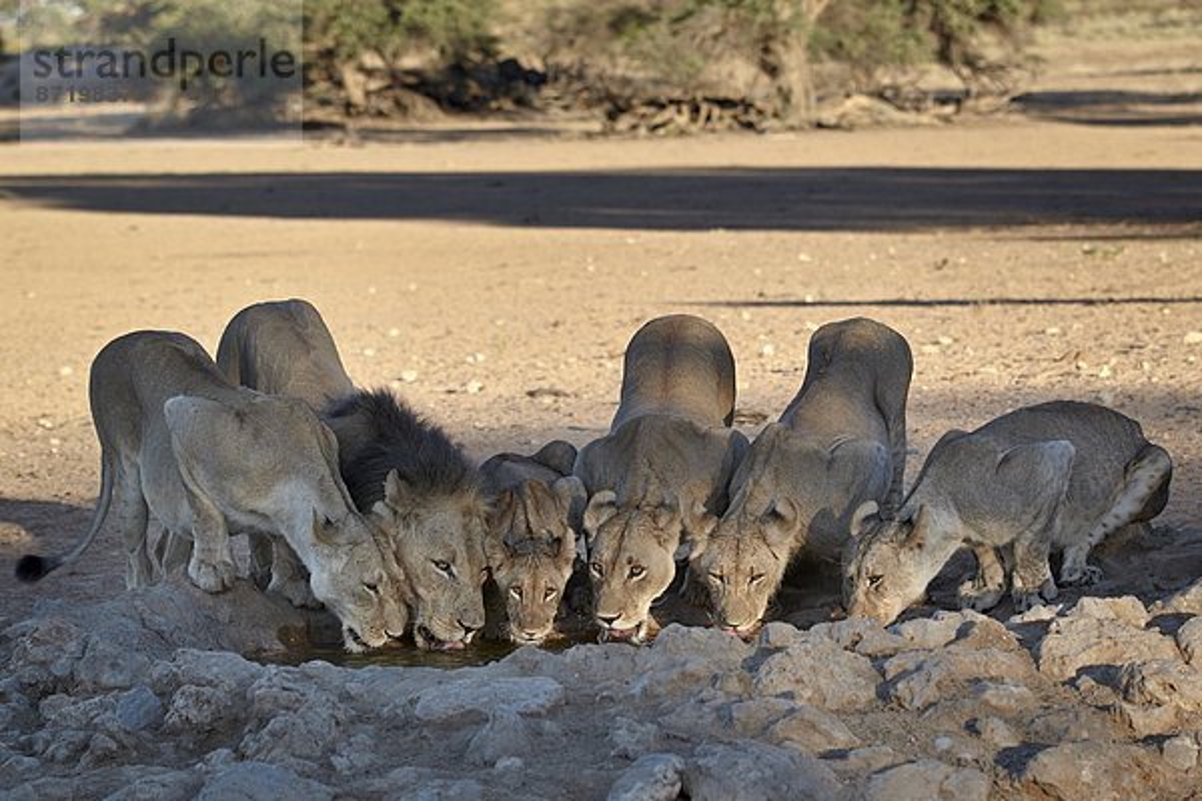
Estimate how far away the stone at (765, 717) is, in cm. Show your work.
Endpoints: (729, 718), (798, 708)
Real span ≈ 18.3 cm
Span in the image = √((798 − 729)² + (718 − 708)²) = 70 px
Focal length ≈ 4270 px
Depth = focal length × real span ÷ span in the image = 4270 × 18.3 ÷ 70 = 1116.3 cm
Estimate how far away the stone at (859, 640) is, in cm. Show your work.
Endpoints: (809, 629), (909, 649)
Real span ≈ 29.8 cm
Span in the image = √((909 − 809)² + (649 − 629)²) = 102 px
Depth = focal length × real span ÷ span in the image = 4270 × 29.8 ÷ 102 = 1247.5 cm
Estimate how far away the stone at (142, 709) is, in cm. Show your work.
Endpoints: (115, 709), (163, 709)
Real span ≈ 13.4 cm
Span in the image = 163 − 115 = 48 px
Depth = focal length × real span ÷ span in the image = 4270 × 13.4 ÷ 48 = 1192.0 cm
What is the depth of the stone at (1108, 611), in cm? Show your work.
Endpoints: (1072, 606), (1150, 618)
Real span ≈ 23.5 cm
Span in the image = √((1150 − 1072)² + (618 − 606)²) = 79 px
Depth = focal length × real span ÷ span in the image = 4270 × 23.5 ÷ 79 = 1270.2 cm
